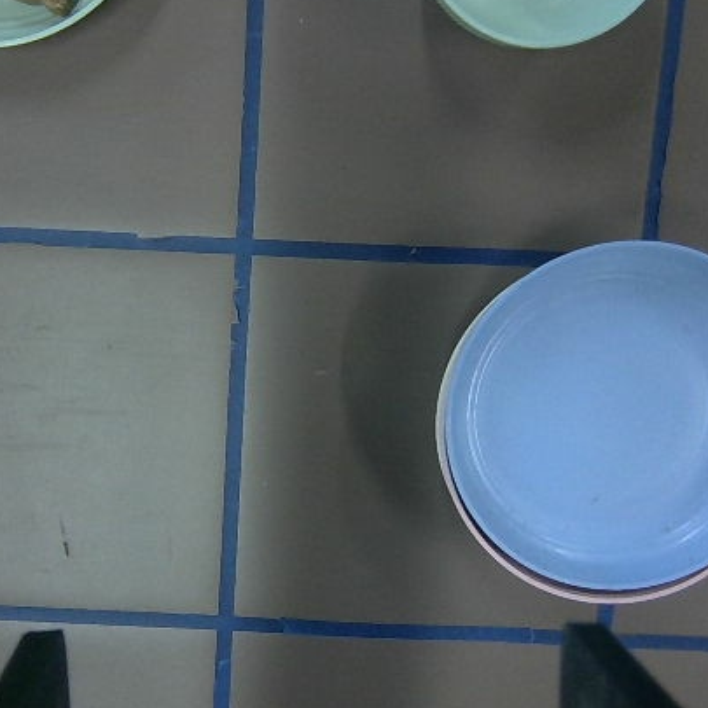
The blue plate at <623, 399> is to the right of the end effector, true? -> Yes.
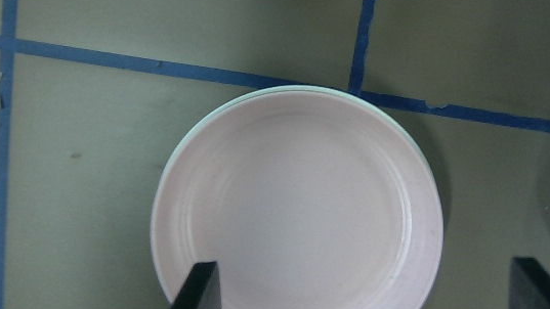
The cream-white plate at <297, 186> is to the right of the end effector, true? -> No.
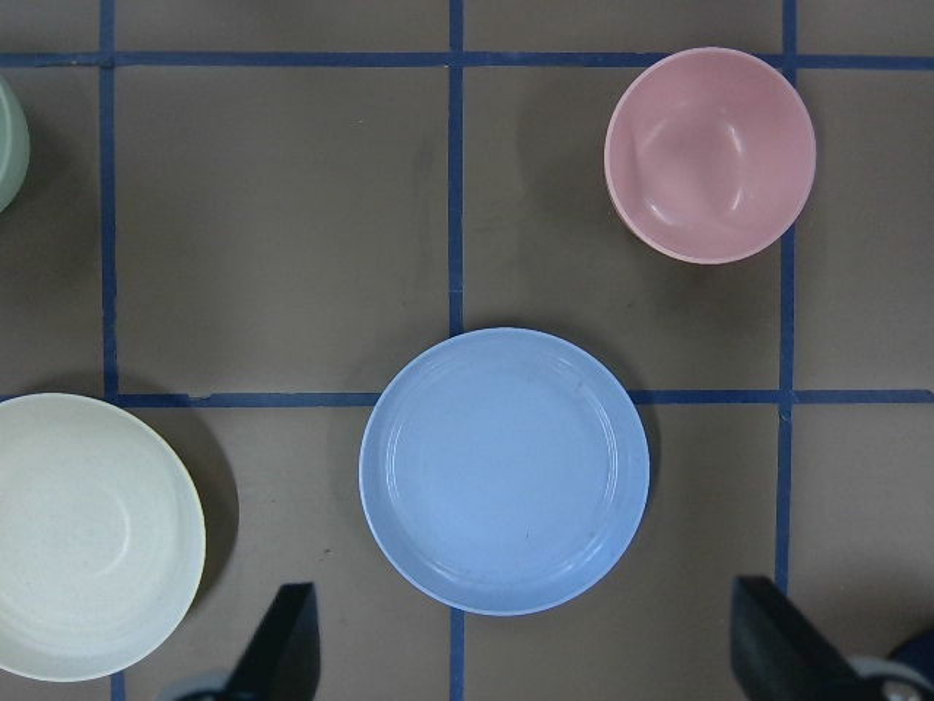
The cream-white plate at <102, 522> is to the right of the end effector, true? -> No.
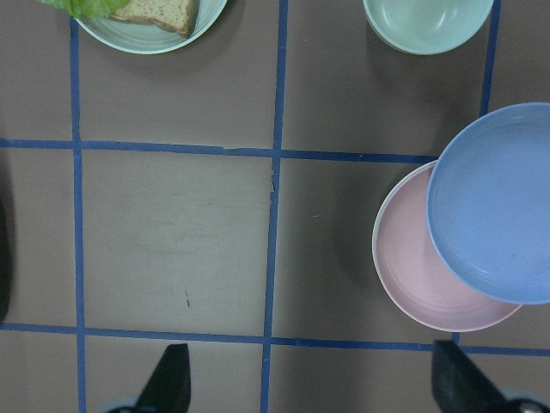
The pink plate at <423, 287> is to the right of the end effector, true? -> Yes.
